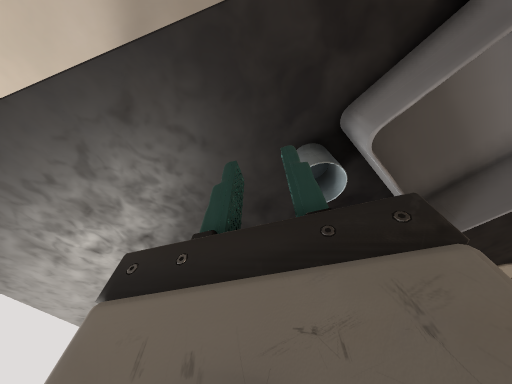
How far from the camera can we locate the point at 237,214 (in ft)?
0.384

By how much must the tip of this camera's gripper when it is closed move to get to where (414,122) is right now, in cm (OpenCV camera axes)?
(17.5, -5.7, 6.4)

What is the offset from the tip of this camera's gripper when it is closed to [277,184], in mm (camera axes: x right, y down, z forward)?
(27, 11, 120)

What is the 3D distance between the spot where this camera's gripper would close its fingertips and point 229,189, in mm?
44

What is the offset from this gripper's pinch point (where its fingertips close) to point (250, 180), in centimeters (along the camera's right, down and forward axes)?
(-1.2, 0.6, 11.6)

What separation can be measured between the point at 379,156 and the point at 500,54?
0.127 metres

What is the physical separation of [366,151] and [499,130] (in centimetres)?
19.5

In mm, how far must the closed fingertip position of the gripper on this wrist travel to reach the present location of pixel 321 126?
115

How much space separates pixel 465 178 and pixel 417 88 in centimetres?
20.4

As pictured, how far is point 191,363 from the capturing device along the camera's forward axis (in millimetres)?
41

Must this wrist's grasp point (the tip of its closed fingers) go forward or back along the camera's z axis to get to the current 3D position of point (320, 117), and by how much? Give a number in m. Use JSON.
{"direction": "forward", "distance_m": 0.065}

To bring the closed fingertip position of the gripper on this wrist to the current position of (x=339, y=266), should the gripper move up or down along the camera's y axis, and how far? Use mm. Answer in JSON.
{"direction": "down", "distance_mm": 41}

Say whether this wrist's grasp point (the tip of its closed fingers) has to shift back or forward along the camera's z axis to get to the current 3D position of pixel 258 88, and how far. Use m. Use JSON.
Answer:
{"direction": "forward", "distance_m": 0.047}

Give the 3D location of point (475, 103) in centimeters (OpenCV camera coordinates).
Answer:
(23.5, -9.5, 20.3)

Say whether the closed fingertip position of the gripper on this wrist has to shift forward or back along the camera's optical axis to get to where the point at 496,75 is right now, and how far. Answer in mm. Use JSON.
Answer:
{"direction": "forward", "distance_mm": 36}

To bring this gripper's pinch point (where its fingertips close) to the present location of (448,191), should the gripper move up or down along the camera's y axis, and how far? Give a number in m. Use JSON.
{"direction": "down", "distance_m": 0.021}

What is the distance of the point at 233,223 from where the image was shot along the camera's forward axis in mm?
105

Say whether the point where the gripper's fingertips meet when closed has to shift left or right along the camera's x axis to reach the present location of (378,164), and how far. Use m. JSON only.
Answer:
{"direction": "right", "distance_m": 0.108}

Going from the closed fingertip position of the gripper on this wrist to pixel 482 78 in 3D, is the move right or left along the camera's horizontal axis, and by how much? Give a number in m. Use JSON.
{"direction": "right", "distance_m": 0.222}

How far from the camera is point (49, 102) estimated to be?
0.205 meters
